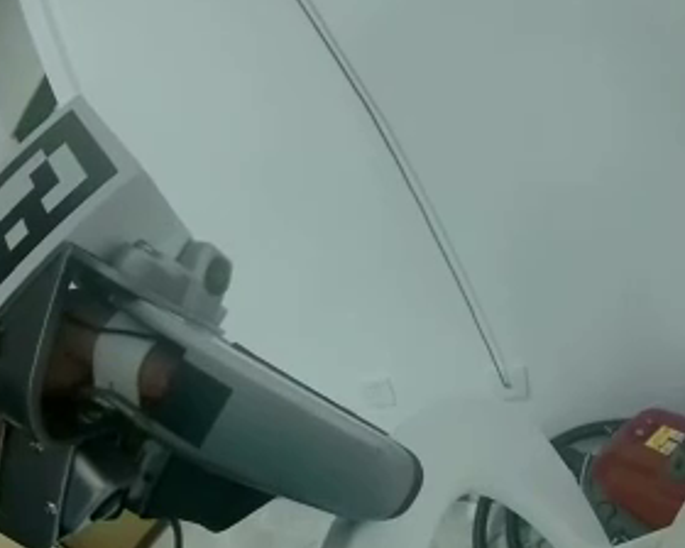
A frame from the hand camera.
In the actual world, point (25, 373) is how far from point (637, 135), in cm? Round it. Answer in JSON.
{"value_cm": 80}
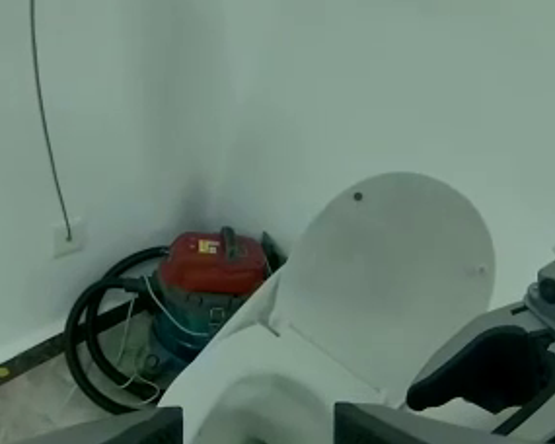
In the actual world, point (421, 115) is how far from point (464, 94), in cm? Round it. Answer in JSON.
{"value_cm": 13}
